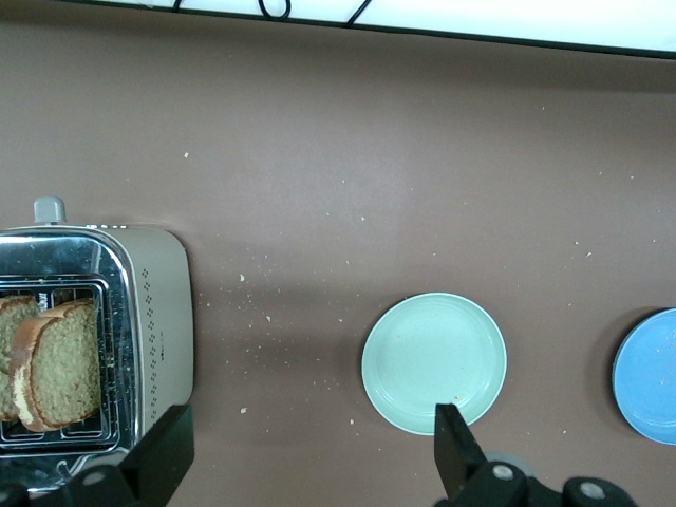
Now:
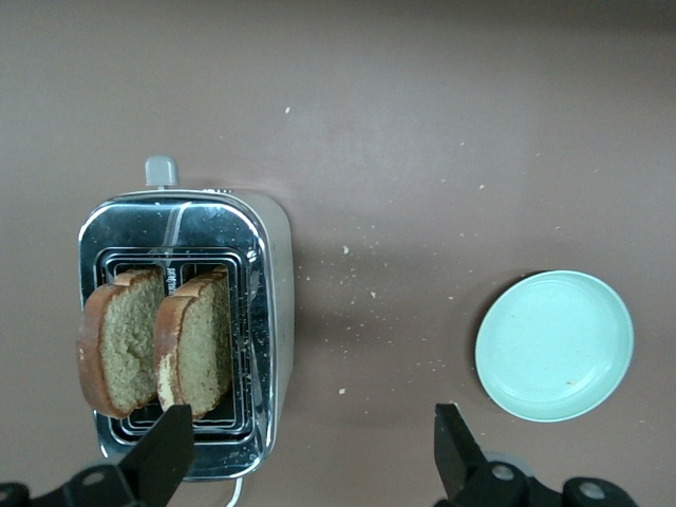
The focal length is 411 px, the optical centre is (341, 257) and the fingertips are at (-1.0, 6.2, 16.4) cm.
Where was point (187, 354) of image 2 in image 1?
[46, 368]
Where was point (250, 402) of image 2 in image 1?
[116, 413]
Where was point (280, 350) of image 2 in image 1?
[152, 365]
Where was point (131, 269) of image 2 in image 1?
[10, 295]
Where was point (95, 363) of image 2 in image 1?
out of view
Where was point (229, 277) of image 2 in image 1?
[96, 300]
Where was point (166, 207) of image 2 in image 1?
[38, 240]
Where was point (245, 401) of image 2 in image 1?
[112, 412]
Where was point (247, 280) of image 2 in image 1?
[110, 302]
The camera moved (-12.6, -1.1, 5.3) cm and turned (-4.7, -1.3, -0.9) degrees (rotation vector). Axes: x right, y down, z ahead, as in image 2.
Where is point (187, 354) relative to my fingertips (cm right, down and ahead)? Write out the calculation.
Same point in image 1: (46, 368)
Lens distortion: small
Without the rotation = (46, 368) rotated by (4.7, 1.3, 0.9) degrees = (64, 327)
Shift in x = 64 - 187 = -123 px
Pixels from centre = 64 - 341 = -277 px
Depth = (focal length * move right - pixels from centre * move ahead) / shift = (411 * (-12.6) - (-277) * 5.3) / (-123) = (-5178.6 - (-1468.1)) / (-123) = -3710.5 / (-123) = 30.2 cm
Right of the camera = (x - centre x) * depth / focal length = (187 - 341) * 30.2 / 411 = -11.3 cm
Down from the camera = (y - centre y) * depth / focal length = (354 - 257) * 30.2 / 411 = 7.1 cm
Offset = (right, down, depth) - fingertips = (-11.3, 7.1, 30.2) - (-1.0, 6.2, 16.4) = (-10.3, 0.9, 13.8) cm
Would the fingertips close on that exact spot? no
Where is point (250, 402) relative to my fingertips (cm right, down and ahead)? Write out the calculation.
Same point in image 1: (116, 413)
Lens distortion: small
Without the rotation = (116, 413) rotated by (4.7, 1.3, 0.9) degrees = (132, 371)
Shift in x = 132 - 250 = -118 px
Pixels from centre = 132 - 341 = -209 px
Depth = (focal length * move right - pixels from centre * move ahead) / shift = (411 * (-12.6) - (-209) * 5.3) / (-118) = (-5178.6 - (-1107.7)) / (-118) = -4070.9 / (-118) = 34.5 cm
Right of the camera = (x - centre x) * depth / focal length = (250 - 341) * 34.5 / 411 = -7.6 cm
Down from the camera = (y - centre y) * depth / focal length = (402 - 257) * 34.5 / 411 = 12.2 cm
Offset = (right, down, depth) - fingertips = (-7.6, 12.2, 34.5) - (-1.0, 6.2, 16.4) = (-6.6, 6.0, 18.1) cm
Would the fingertips close on that exact spot? no
